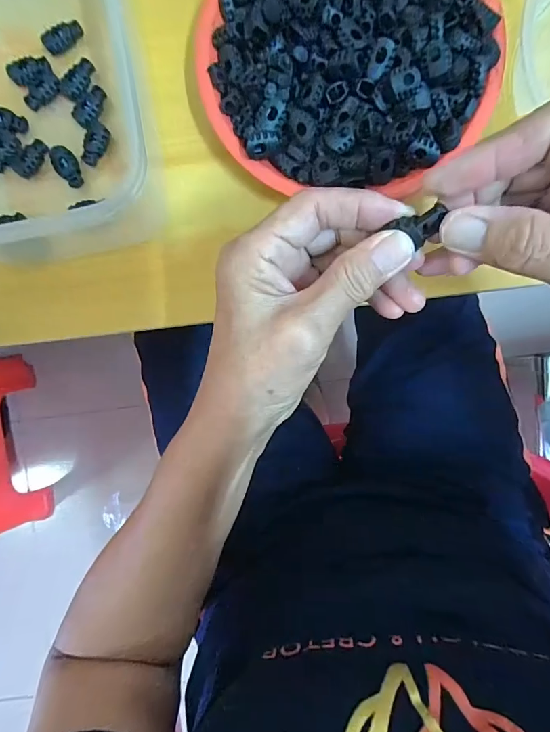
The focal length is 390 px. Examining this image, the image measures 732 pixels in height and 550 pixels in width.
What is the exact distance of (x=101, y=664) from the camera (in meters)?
0.24

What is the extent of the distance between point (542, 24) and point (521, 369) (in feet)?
1.58

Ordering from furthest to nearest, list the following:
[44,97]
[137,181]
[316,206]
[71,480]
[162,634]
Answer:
[71,480] → [44,97] → [162,634] → [137,181] → [316,206]

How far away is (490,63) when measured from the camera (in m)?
0.25

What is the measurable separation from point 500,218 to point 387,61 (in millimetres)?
165

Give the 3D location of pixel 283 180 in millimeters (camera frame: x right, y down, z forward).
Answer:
(6, -124, 262)

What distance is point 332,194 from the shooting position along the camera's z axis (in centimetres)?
17.1

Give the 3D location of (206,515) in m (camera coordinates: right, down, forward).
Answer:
(-0.041, 0.088, 0.231)

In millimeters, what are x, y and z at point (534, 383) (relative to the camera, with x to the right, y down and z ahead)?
(409, 28, 618)

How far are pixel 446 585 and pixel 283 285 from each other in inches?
11.60

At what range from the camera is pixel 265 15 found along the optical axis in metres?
0.24

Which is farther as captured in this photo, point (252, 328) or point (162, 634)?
point (162, 634)

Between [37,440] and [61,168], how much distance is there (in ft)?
2.45

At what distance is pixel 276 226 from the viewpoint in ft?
0.57

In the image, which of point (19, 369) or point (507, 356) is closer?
point (507, 356)

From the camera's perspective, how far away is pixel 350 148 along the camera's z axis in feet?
0.82

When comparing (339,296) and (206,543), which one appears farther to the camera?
(206,543)

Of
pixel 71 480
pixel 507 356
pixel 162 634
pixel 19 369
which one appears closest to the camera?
pixel 162 634

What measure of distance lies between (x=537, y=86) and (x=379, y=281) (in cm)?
22.8

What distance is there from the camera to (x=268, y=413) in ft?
0.61

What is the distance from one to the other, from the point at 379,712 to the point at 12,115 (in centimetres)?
42.9

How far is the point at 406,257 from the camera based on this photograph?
17.4 centimetres

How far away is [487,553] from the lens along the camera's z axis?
349 millimetres
